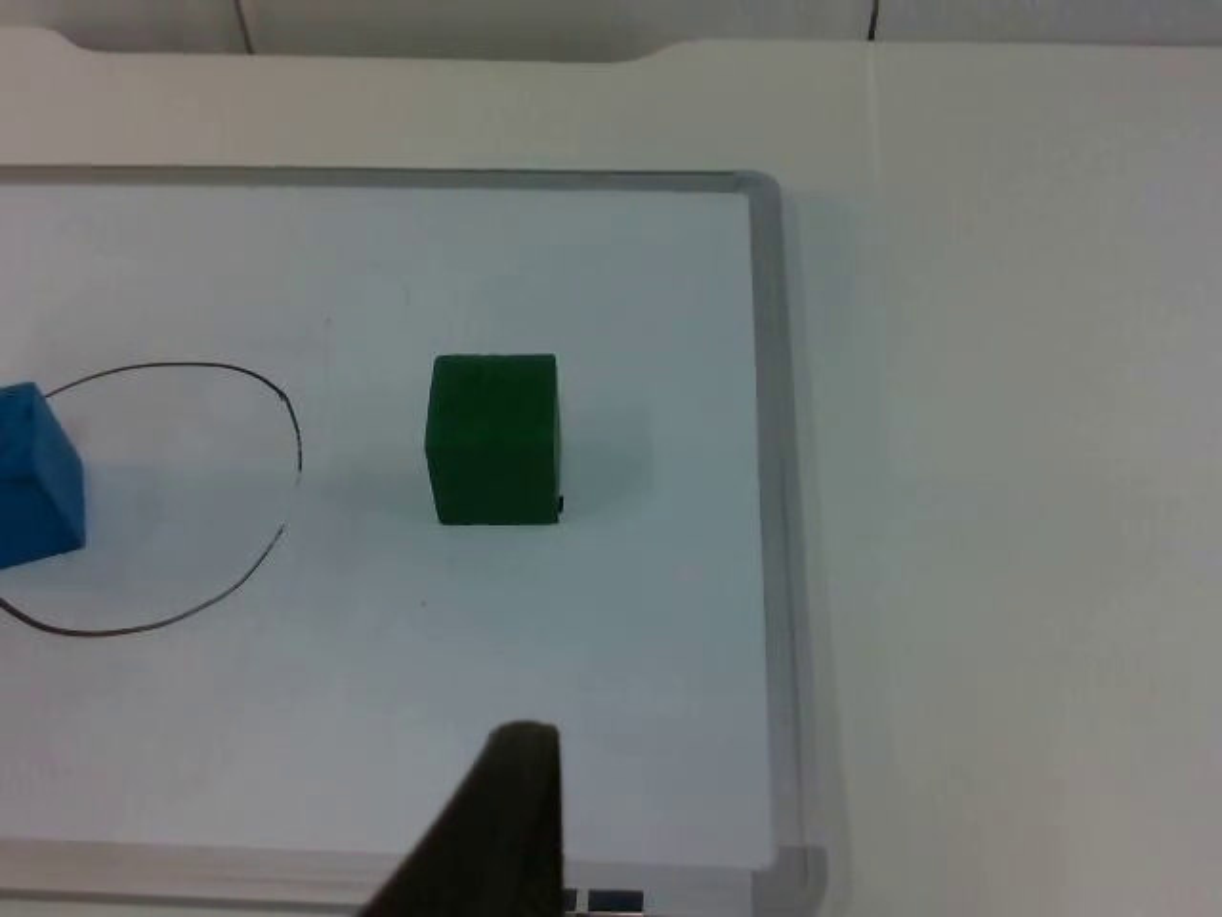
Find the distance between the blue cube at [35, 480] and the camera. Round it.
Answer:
43 centimeters
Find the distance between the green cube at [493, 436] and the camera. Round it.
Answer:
43 centimeters
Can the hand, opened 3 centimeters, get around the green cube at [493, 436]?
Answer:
nope
